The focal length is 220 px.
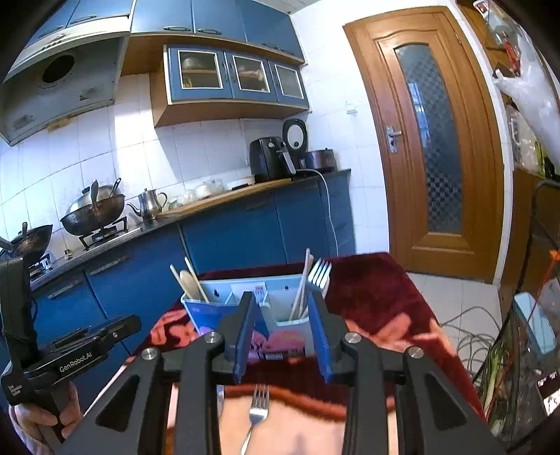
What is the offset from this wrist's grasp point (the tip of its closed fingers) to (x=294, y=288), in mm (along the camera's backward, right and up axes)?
(-182, 19, -31)

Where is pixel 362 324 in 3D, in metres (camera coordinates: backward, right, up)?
(-0.326, 0.138, -0.138)

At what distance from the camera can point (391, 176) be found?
4.055ft

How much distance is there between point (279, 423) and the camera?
18.5 centimetres

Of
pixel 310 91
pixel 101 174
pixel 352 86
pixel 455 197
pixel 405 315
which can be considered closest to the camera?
pixel 405 315

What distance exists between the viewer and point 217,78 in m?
0.872

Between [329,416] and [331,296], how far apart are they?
256 mm

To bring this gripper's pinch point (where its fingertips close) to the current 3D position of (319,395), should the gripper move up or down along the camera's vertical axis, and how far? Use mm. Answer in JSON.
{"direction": "down", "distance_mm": 153}

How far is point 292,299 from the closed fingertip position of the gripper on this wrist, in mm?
194

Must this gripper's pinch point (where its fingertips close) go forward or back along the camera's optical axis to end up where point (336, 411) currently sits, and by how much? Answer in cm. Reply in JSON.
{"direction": "forward", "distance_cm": 5.8}

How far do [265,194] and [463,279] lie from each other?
4.676ft

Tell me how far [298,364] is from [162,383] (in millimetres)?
255

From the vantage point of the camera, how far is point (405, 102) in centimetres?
95.0

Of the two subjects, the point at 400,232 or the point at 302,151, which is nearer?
the point at 400,232

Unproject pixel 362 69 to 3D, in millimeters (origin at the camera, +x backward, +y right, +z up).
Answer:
(-1011, 550, 1167)

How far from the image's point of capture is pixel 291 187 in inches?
42.11

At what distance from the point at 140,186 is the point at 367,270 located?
3.747 ft

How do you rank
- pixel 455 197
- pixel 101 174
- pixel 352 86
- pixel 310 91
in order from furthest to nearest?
pixel 310 91 → pixel 352 86 → pixel 455 197 → pixel 101 174

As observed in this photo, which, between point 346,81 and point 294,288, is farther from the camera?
point 346,81

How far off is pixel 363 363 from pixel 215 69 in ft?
4.363

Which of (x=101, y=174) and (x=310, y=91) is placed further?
(x=310, y=91)

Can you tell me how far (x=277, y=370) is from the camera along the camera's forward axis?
27.0cm

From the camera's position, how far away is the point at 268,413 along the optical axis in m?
0.202

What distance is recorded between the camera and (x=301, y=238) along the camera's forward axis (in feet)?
3.794

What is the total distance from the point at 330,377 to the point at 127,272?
0.711 metres

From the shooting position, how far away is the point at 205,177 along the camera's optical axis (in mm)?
1235

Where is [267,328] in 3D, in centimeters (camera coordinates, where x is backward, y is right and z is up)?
(-26.7, -1.7, -11.2)
